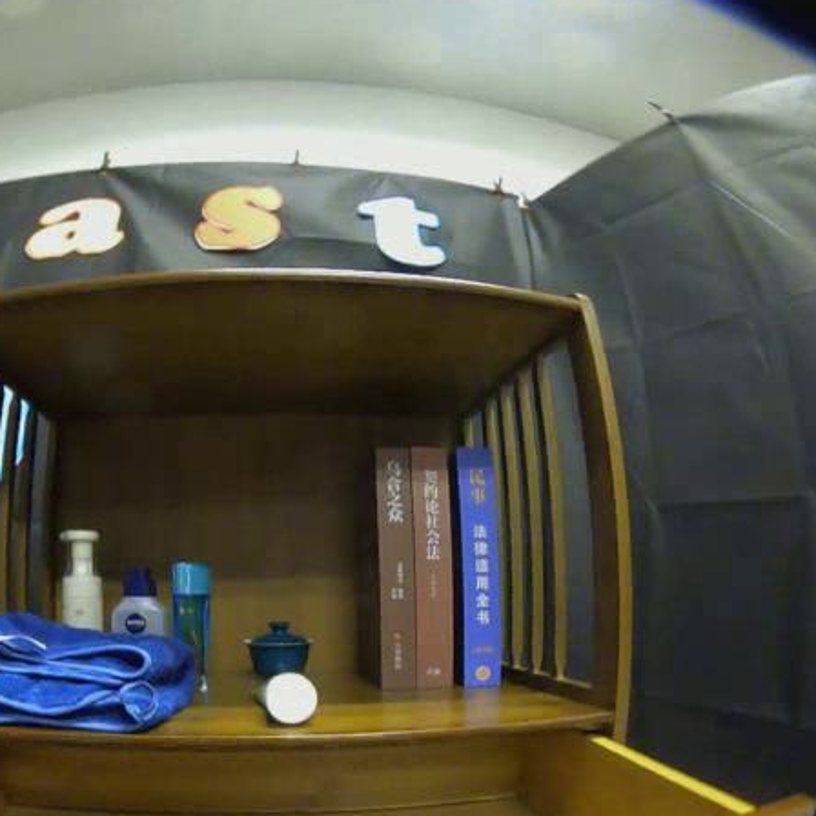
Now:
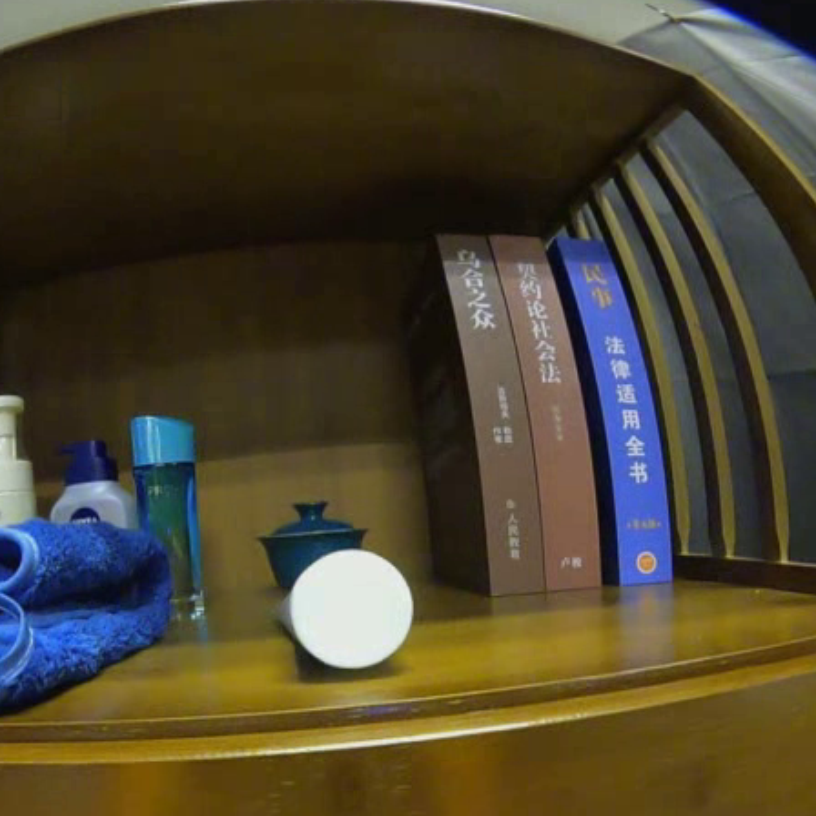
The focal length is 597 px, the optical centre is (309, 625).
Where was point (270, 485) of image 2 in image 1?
[252, 600]
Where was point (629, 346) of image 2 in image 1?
[491, 529]
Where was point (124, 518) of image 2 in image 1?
[162, 622]
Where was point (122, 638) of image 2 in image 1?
[177, 701]
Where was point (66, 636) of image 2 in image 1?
[160, 700]
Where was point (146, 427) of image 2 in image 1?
[182, 570]
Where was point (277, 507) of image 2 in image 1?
[257, 619]
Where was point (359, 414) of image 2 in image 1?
[318, 551]
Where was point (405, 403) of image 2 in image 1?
[349, 548]
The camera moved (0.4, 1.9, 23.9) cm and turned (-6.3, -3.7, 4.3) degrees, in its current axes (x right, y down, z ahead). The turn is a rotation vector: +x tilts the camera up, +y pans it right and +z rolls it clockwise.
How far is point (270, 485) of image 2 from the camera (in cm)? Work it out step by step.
Same point in image 1: (252, 600)
Lens distortion: too large to triangulate
Depth ≈ 47.7 cm
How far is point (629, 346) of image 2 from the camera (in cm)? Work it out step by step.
Same point in image 1: (491, 529)
Lens distortion: too large to triangulate
Depth ≈ 29.1 cm
